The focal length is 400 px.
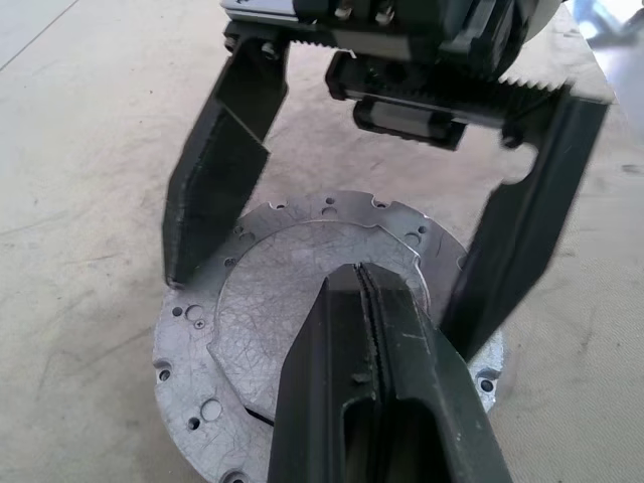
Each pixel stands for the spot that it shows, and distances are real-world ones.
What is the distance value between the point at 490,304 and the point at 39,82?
0.268 m

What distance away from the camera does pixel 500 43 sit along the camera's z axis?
3.47 inches

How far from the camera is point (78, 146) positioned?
18.9 cm

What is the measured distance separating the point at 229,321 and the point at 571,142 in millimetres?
91

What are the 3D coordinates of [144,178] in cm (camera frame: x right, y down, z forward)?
(-7.8, -3.0, 17.5)

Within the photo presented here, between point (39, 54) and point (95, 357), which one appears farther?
point (39, 54)

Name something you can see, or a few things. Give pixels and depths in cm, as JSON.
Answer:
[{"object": "pale-grey lid", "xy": [292, 303], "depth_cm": 11.0}]

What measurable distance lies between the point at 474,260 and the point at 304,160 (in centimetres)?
10.6

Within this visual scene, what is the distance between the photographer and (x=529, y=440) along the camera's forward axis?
105 millimetres

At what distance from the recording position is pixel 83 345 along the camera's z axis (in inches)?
5.06

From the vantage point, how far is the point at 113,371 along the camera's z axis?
0.124 m

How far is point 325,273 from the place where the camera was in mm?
116

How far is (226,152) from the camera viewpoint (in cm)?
11.6

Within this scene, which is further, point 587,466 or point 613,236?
point 613,236

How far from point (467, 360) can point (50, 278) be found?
0.477ft

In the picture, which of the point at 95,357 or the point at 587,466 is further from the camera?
the point at 95,357

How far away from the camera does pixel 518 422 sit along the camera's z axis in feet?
0.354

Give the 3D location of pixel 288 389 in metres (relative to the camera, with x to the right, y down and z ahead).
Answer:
(-0.005, 0.023, 0.063)
